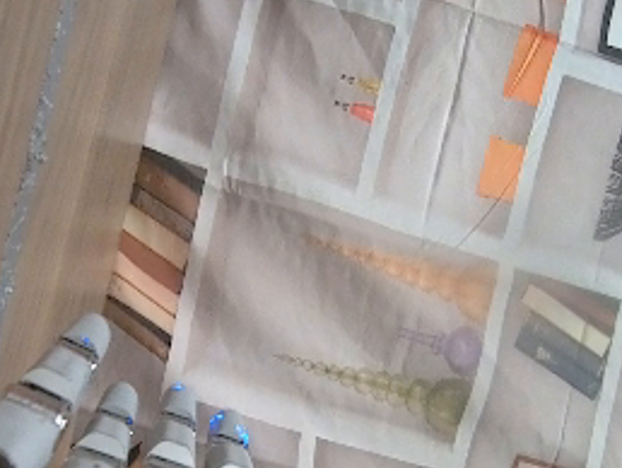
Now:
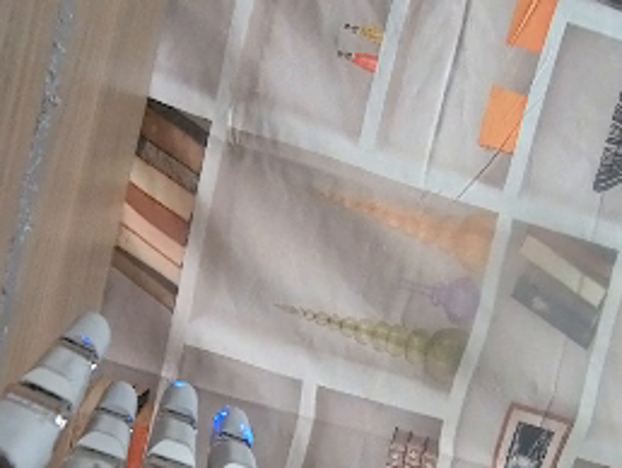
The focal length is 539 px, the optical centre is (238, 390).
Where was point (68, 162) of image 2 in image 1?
[56, 216]
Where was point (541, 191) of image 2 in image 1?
[542, 240]
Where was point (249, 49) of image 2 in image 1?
[245, 98]
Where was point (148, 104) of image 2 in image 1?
[143, 153]
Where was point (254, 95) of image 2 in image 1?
[250, 143]
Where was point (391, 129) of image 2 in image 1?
[389, 177]
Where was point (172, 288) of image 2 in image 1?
[165, 338]
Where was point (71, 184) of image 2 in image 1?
[59, 238]
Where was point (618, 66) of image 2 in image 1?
[615, 117]
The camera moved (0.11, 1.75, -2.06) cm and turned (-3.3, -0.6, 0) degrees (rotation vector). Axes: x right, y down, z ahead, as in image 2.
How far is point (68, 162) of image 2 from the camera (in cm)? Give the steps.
Same point in image 1: (56, 216)
Lens distortion: small, but non-square pixels can throw off triangulation
Estimated depth ~ 33.2 cm
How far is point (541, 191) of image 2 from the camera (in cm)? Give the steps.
Same point in image 1: (542, 240)
Lens distortion: small, but non-square pixels can throw off triangulation
Estimated depth ~ 55.7 cm
